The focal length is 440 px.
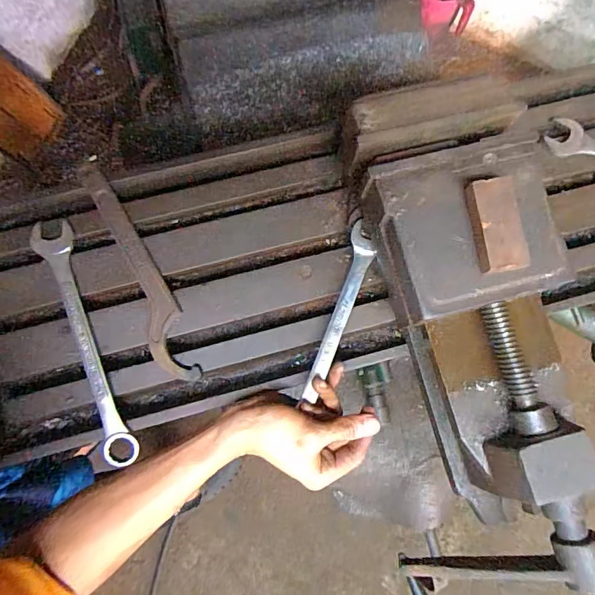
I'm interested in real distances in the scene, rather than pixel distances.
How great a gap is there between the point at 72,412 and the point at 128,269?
0.505 ft

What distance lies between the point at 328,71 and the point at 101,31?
3.702ft

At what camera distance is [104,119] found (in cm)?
145.3

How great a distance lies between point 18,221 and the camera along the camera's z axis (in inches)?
18.26

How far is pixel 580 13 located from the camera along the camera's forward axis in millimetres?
1315

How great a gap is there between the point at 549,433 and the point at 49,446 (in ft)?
1.432

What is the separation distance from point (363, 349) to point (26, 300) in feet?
1.135

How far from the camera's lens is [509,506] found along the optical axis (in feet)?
1.369

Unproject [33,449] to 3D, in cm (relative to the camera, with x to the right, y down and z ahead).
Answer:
(-24.9, 14.4, 41.3)

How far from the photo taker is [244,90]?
2.216ft

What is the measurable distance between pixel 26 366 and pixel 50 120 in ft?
4.230

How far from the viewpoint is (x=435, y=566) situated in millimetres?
380

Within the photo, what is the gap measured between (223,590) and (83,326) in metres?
1.186

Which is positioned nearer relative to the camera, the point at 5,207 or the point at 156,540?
the point at 5,207

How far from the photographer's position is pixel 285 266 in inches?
17.94

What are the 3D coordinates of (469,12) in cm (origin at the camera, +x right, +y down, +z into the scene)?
(52.6, -86.7, 133.4)

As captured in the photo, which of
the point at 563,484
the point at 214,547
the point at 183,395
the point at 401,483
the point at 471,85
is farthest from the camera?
the point at 214,547

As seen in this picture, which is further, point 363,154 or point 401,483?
point 401,483

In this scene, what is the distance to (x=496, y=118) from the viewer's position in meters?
0.386

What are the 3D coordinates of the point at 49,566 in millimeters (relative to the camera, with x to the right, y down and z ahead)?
(-203, 221, 359)

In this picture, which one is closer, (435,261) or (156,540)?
(435,261)

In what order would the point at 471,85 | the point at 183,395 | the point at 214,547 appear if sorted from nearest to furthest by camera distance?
the point at 471,85, the point at 183,395, the point at 214,547

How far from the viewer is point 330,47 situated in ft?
2.251
